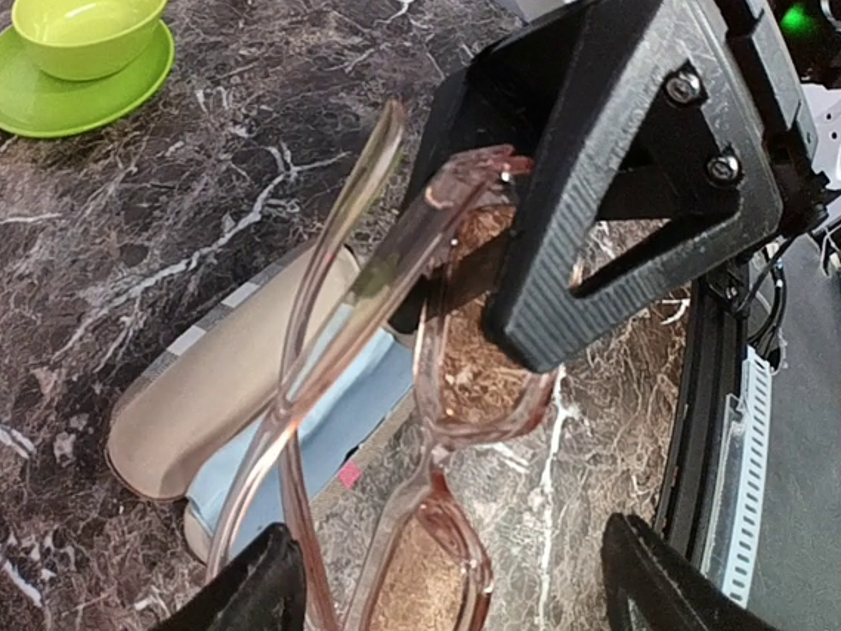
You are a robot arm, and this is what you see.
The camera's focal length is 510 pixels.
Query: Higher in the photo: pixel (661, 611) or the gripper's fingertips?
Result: In the photo, the gripper's fingertips appear higher than pixel (661, 611).
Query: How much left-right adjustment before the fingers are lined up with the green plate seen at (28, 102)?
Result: Just about 27.9 cm to the left.
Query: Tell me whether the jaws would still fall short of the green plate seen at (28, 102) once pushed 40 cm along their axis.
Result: No.
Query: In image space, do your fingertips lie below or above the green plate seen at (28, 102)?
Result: In the camera image, the fingertips are below the green plate seen at (28, 102).
